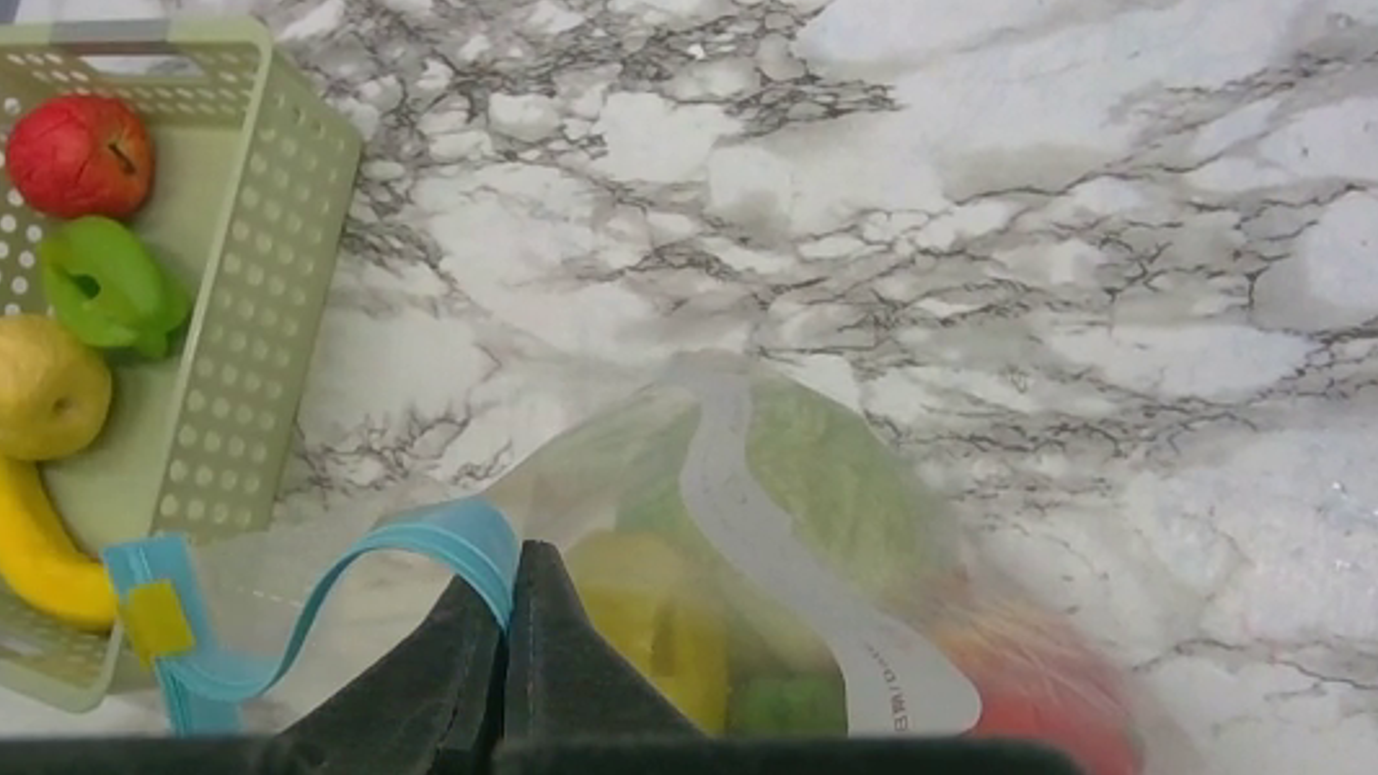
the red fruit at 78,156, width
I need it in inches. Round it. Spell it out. three inches
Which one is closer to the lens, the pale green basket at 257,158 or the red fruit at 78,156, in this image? the pale green basket
